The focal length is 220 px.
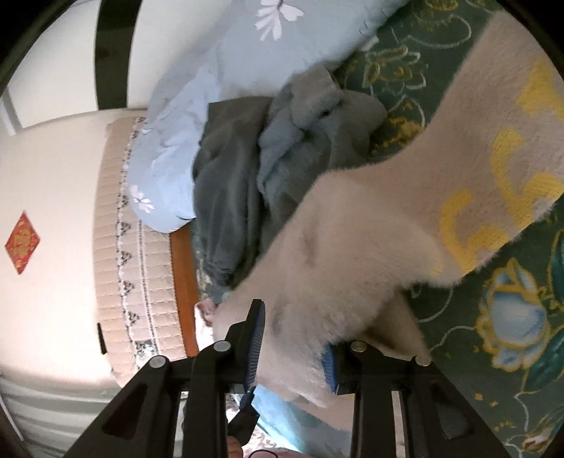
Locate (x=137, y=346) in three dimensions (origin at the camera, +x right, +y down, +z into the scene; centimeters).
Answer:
(-77.3, 52.4, 82.9)

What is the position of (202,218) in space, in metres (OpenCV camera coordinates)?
(-0.121, -0.038, 0.294)

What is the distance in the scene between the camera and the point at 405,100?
0.410ft

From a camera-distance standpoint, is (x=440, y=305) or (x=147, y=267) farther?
(x=147, y=267)

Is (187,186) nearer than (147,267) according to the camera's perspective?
Yes

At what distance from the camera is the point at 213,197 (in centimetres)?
26.0

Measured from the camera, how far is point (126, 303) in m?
0.843

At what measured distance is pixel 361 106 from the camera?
4.89 inches

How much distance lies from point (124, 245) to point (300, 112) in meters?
1.128

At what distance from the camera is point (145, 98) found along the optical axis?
0.921 m

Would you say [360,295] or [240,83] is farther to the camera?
[240,83]

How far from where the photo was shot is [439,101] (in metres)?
0.101

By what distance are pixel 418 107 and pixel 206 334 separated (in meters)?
0.788

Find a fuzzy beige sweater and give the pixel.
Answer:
(353, 247)

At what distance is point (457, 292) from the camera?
4.80 inches

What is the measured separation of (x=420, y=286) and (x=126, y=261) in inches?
46.46

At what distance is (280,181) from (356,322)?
0.441 ft

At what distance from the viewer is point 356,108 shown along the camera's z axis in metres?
0.125
